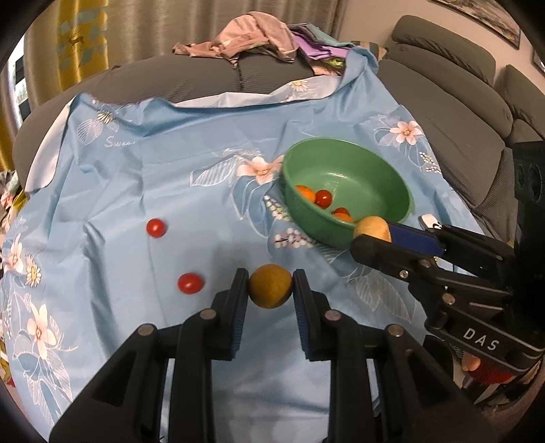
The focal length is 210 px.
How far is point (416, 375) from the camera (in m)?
0.04
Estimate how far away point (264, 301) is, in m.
0.10
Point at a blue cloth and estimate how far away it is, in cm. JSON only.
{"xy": [103, 280], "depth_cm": 20.3}
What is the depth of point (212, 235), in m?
0.28
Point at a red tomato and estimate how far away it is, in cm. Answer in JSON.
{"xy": [190, 283], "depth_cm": 21.3}
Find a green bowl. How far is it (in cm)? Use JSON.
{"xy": [362, 183], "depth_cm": 36.9}
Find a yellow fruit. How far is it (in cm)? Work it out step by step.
Location: (269, 286)
Opposite edges: (270, 263), (270, 308)
Size in pixels = 308 − 263 = 45 px
Actual size ≈ 2.4 cm
Depth = focal length × actual size / size in pixels = 210 × 2.4 / 45 = 11.2 cm
